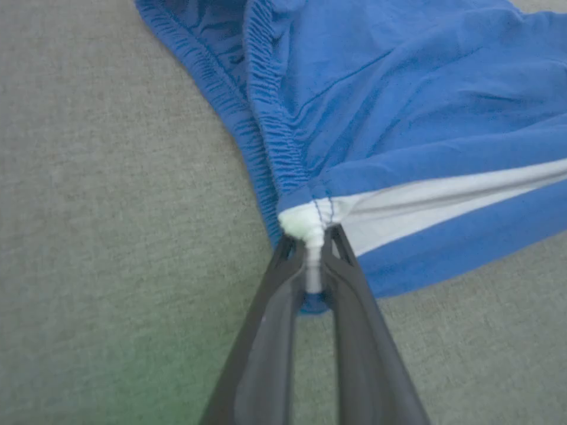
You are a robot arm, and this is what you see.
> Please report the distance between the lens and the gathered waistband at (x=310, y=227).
The gathered waistband at (x=310, y=227) sits about 9.4 cm away.
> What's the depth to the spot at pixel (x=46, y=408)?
9.8 cm or so.
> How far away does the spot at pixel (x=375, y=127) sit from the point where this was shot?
It's about 13.7 cm away.
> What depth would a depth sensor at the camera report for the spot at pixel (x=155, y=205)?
Around 12.1 cm.
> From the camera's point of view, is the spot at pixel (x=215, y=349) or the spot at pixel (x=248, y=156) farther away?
The spot at pixel (x=248, y=156), by depth.
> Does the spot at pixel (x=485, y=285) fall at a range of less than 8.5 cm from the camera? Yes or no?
no
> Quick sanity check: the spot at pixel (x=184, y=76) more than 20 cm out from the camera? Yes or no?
no
